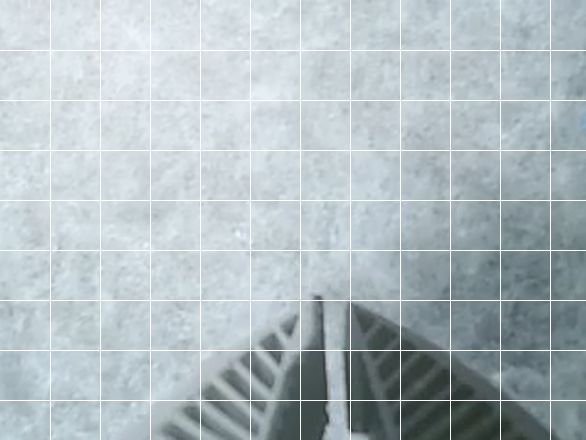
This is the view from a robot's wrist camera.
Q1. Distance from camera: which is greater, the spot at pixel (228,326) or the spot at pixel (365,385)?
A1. spot at pixel (228,326)

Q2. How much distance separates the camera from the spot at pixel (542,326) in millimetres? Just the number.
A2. 131

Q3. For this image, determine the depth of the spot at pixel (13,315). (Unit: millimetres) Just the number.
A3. 168

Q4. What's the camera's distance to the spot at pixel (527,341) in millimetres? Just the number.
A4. 132

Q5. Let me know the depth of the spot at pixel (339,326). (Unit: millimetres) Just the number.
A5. 143

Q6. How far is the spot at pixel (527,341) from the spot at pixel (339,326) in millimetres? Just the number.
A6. 32

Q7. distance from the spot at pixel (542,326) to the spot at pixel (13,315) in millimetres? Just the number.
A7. 99

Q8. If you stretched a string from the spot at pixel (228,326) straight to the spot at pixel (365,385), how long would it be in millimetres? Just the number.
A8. 43

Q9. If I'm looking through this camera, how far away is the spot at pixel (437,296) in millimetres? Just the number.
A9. 138

